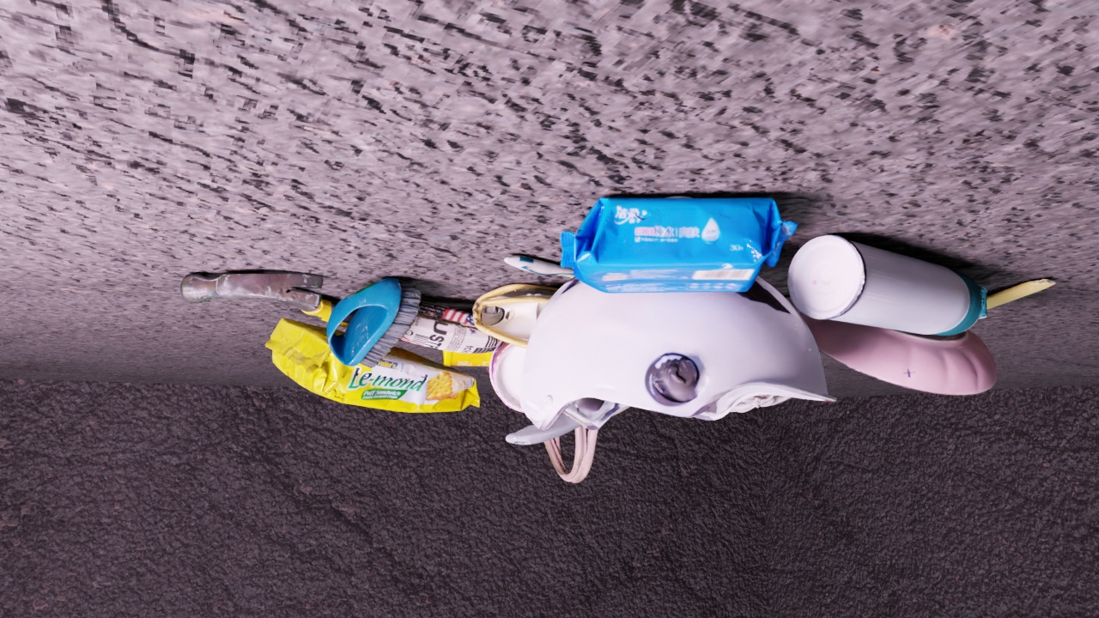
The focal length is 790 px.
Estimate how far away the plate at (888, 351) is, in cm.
79.2
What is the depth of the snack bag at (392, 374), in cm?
99.5
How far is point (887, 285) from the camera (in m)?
0.646
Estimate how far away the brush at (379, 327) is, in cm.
81.8
